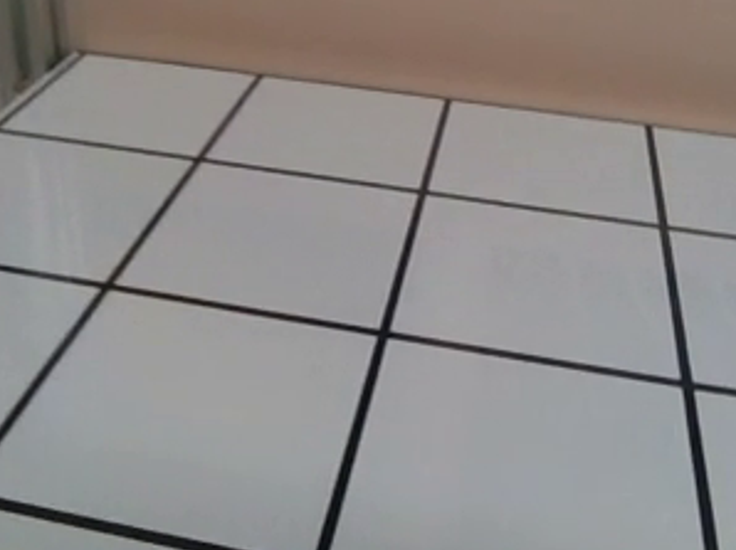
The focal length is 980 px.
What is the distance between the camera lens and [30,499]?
0.265 meters

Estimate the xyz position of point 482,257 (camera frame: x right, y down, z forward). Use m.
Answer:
(0.044, -0.007, 0.378)

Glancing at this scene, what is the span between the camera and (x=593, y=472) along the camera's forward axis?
288 mm

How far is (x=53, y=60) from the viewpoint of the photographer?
0.544m

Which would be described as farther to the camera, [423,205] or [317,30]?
[317,30]

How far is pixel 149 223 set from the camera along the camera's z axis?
38.3 cm

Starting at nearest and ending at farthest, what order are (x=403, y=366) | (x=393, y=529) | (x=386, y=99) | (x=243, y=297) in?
(x=393, y=529)
(x=403, y=366)
(x=243, y=297)
(x=386, y=99)

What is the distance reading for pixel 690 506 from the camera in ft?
0.914

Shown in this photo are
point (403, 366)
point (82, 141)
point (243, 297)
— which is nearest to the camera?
point (403, 366)

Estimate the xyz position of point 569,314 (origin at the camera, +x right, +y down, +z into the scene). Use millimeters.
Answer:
(71, 13, 350)

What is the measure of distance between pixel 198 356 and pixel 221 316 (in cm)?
2.1

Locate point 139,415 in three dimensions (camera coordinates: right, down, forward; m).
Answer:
(-0.068, 0.042, 0.294)

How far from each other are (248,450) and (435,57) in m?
0.295

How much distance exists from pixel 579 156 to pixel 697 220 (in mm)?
66

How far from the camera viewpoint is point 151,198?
400 millimetres

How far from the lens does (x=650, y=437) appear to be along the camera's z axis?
30.1 centimetres

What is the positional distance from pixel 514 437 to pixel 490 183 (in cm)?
15.8

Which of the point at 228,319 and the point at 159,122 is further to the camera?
the point at 159,122

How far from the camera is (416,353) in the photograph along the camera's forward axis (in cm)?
32.6

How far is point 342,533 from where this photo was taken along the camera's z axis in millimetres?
263

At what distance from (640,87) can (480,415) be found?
0.889 feet

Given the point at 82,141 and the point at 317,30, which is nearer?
the point at 82,141

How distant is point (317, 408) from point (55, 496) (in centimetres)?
8.0
